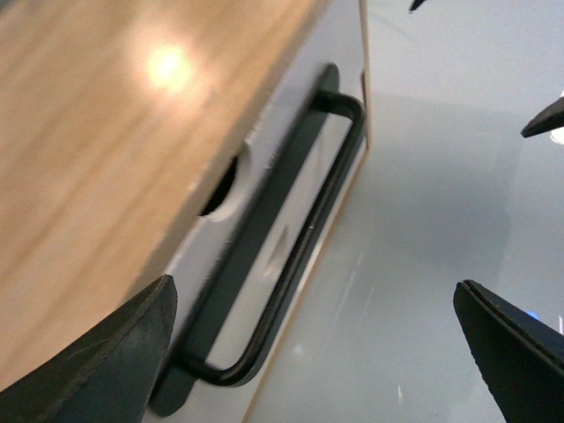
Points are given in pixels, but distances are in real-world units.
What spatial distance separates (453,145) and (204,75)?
0.975 feet

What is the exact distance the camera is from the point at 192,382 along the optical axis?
0.517 feet

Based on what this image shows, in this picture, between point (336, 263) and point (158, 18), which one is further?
point (336, 263)

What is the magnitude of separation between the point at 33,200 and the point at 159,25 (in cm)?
12.5

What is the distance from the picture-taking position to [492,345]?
8.5cm

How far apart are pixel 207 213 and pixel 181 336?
0.053m

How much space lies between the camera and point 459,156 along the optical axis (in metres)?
0.362

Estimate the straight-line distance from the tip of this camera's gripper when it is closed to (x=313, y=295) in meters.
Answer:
0.233

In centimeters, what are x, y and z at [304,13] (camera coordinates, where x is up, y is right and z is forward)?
(10.1, 1.1, 17.5)

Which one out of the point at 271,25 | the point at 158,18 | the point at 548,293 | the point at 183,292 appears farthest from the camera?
the point at 548,293

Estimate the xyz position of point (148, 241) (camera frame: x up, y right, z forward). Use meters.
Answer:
(-0.009, -0.049, 0.128)

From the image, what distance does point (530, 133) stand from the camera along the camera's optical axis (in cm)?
18.4

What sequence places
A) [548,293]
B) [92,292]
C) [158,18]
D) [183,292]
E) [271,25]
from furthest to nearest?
[548,293] → [158,18] → [271,25] → [183,292] → [92,292]

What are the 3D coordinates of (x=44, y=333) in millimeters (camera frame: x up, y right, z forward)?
(-40, -82, 120)

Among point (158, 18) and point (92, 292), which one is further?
point (158, 18)

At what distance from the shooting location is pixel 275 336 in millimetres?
154

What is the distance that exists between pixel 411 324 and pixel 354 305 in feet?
0.161

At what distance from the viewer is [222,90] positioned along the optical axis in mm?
161

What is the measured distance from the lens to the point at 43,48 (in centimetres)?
23.8

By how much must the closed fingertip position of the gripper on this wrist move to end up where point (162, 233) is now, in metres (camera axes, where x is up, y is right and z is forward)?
(0.015, -0.052, 0.027)

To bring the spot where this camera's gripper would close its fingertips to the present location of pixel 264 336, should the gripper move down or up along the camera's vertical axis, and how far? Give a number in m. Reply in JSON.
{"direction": "down", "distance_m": 0.029}

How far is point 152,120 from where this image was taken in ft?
0.537

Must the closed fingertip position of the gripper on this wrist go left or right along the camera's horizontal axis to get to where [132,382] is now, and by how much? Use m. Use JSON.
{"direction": "left", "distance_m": 0.042}

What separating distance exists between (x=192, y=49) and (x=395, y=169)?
0.843 ft

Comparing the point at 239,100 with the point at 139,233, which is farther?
the point at 239,100

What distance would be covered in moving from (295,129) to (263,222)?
0.055 meters

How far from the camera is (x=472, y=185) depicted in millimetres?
343
